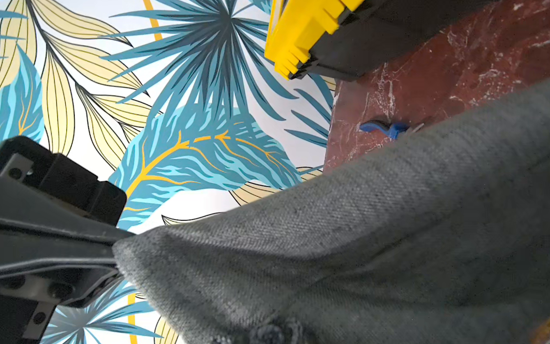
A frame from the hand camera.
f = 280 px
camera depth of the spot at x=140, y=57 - 61.4 cm
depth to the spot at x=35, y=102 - 56.4 cm
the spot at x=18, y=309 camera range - 14.0 cm
